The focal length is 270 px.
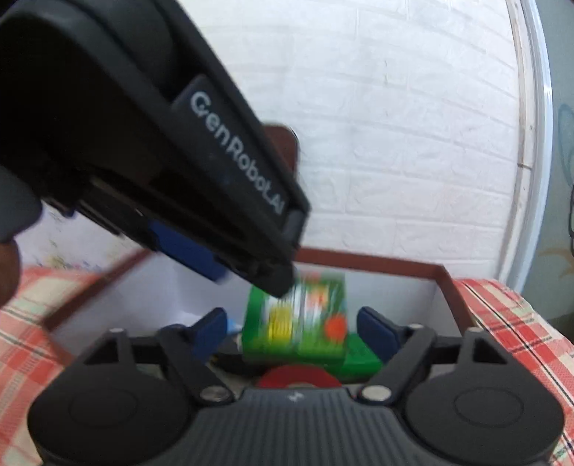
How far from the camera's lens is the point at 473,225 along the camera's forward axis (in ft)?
1.471

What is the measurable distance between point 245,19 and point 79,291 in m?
0.426

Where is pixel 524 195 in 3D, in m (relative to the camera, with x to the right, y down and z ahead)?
(0.504, -0.092, 0.416)

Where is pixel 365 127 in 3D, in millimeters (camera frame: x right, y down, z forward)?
(121, -166, 394)

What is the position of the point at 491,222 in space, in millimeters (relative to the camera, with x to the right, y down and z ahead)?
(418, -29, 449)

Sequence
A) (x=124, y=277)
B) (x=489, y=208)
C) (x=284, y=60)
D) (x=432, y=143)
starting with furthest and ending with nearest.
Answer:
(x=489, y=208) → (x=432, y=143) → (x=284, y=60) → (x=124, y=277)

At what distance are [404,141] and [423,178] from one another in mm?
72

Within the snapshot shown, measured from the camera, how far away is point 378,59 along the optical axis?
1.181ft

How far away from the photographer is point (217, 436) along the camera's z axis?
4.0 centimetres

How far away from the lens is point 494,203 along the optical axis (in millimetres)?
438

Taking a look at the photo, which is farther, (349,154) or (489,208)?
(489,208)

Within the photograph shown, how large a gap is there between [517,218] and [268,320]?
59.4 centimetres

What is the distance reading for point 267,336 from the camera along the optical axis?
0.113m

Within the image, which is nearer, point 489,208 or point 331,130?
point 331,130

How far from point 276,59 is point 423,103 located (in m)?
0.250

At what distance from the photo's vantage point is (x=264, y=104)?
37.7 cm

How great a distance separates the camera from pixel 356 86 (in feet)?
1.226

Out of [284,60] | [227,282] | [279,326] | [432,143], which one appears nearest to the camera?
[279,326]

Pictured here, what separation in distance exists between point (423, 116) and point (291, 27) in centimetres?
26.0

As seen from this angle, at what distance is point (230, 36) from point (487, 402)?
1.566 ft

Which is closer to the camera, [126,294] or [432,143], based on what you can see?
[126,294]

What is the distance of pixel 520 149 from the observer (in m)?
0.399

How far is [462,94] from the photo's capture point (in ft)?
1.235
